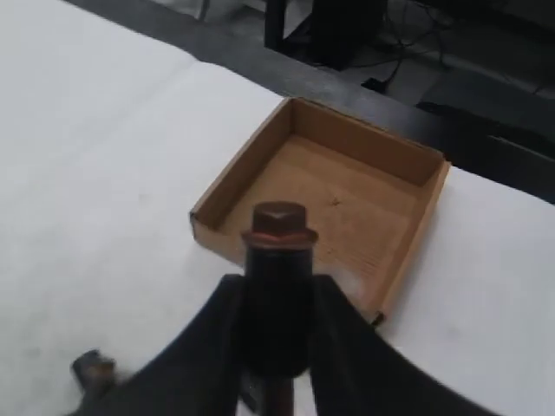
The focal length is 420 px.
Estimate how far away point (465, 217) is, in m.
0.383
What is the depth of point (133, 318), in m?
0.305
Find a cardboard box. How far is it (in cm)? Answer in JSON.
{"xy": [338, 195], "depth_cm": 38.7}
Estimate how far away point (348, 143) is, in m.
0.406
